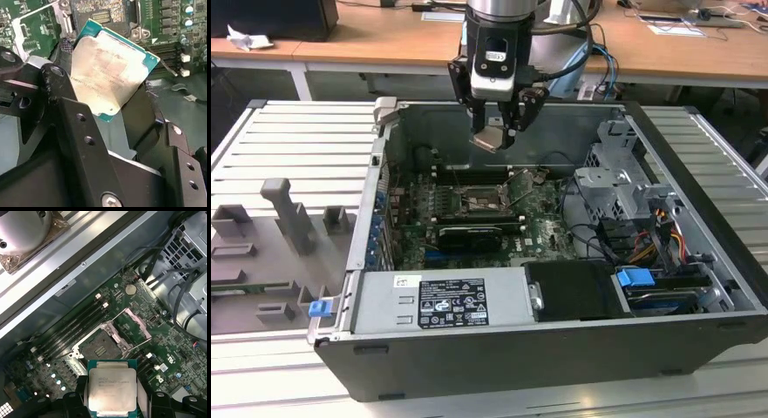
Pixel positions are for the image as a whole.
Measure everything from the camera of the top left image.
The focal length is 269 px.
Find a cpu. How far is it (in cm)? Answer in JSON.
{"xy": [106, 75], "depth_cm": 14.5}
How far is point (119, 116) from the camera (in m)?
0.292
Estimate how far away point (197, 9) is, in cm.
28.3
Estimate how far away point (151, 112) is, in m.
0.130
